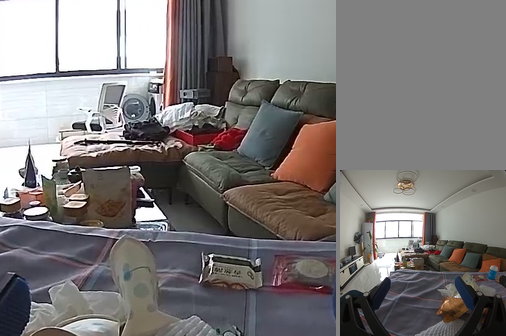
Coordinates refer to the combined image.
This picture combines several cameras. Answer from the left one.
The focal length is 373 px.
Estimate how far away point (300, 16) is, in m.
2.566
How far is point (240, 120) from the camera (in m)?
2.868
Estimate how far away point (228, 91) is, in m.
3.626
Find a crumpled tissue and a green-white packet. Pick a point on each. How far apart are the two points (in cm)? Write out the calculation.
Crumpled tissue: at (82, 299), depth ≈ 27.7 cm
Green-white packet: at (230, 272), depth ≈ 37.0 cm
Gap in the image plane ≈ 12.9 cm
Depth gap = 37.0 − 27.7 = 9.3 cm
Straight-line distance = √(gap in the image plane² + depth gap²) = √(12.9² + 9.3²) = 15.9 cm
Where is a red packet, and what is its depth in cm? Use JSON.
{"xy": [303, 272], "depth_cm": 36.7}
